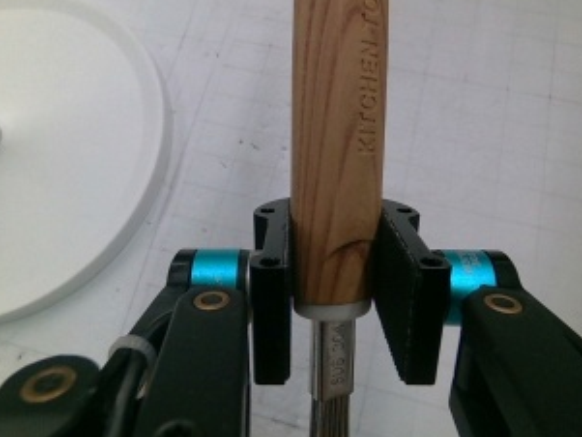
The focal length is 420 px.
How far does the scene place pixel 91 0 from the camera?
275 mm

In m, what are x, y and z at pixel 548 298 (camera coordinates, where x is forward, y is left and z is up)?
(0.204, -0.126, -0.039)

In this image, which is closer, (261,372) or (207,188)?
(261,372)

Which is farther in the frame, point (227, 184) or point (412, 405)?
point (227, 184)

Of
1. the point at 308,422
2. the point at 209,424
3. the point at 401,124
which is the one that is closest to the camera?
the point at 209,424

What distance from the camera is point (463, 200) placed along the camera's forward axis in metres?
0.221

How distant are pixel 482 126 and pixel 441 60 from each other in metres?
0.047

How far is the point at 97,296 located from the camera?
0.710 feet

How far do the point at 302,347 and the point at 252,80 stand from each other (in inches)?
6.07

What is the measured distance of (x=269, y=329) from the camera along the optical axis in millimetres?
79

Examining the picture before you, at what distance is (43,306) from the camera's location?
0.213 metres

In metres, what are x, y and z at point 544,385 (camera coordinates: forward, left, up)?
(0.053, -0.032, -0.021)

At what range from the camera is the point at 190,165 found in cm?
23.5

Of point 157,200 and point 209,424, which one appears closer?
point 209,424

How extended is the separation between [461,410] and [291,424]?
0.455 ft

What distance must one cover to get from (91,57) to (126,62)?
0.074ft

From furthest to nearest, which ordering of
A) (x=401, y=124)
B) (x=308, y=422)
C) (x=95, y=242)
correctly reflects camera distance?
(x=401, y=124), (x=95, y=242), (x=308, y=422)

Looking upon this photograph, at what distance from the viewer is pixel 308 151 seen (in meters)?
0.090

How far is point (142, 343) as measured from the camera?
6.6cm

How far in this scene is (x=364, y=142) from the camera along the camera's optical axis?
0.288 feet

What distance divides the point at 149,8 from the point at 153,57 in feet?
0.126

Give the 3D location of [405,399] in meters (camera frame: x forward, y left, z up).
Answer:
(0.195, -0.053, -0.084)

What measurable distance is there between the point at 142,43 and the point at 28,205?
0.119m
